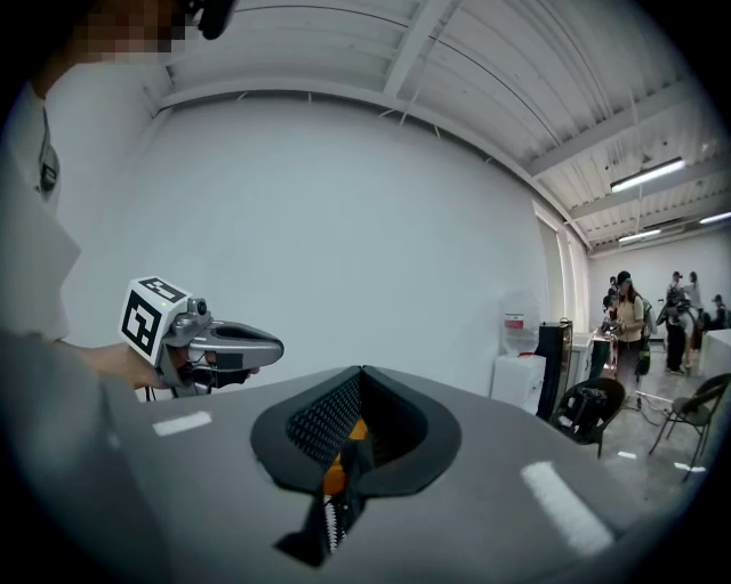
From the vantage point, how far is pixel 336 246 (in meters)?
0.878

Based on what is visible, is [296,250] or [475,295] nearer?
[296,250]

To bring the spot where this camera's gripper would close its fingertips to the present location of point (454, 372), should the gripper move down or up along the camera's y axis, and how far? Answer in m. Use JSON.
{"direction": "down", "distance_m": 0.486}

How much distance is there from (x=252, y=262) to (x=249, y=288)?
0.409ft

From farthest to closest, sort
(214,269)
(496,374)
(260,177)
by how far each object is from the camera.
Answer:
(496,374) → (260,177) → (214,269)

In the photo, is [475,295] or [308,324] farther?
[475,295]

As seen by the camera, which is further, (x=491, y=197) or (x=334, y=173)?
(x=491, y=197)

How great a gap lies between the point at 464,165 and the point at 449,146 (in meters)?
0.240

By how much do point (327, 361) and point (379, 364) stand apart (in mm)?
274

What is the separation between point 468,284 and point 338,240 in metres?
0.905

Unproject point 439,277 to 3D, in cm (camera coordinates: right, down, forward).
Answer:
(45.7, -7.0, 102.4)

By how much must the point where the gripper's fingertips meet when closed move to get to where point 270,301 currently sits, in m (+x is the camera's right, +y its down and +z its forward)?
(-0.448, 0.008, 0.656)

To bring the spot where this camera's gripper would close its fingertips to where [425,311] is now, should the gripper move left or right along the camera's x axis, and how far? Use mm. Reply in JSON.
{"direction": "right", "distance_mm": 356}

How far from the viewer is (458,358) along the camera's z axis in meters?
0.999

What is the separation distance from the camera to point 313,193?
0.875 metres

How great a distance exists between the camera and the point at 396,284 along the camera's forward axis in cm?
94.3

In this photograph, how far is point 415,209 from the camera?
1.040m

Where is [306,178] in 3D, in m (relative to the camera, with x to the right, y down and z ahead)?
(-0.340, -0.641, 0.873)

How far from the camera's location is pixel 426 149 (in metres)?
1.164

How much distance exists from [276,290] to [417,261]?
78.3 centimetres

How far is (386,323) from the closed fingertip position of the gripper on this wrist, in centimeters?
81.5

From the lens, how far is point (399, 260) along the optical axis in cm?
96.4

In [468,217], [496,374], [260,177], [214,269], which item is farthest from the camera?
[468,217]

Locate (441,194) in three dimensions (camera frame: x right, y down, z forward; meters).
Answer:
(0.561, -0.700, 1.126)

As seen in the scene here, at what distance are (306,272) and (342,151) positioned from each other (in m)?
0.848

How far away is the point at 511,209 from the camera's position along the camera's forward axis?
1.397 meters

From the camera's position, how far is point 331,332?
823 mm
